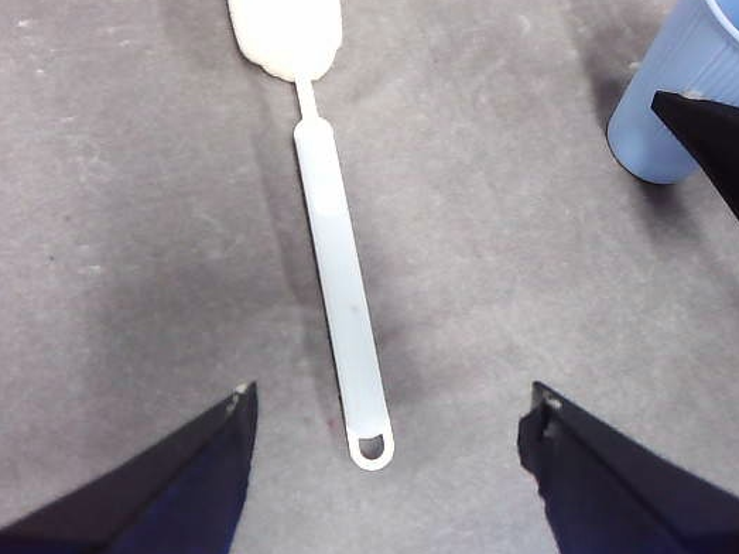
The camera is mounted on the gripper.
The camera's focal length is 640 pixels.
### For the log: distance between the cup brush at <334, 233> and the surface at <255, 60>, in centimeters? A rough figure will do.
Roughly 11 cm.

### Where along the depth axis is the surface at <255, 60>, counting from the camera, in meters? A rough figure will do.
About 0.33 m.

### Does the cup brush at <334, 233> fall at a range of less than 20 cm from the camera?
no

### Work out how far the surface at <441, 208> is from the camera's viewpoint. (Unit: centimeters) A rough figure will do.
Its depth is about 33 cm.

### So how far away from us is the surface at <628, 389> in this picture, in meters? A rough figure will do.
Looks like 0.31 m.

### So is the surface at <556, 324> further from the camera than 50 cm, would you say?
no

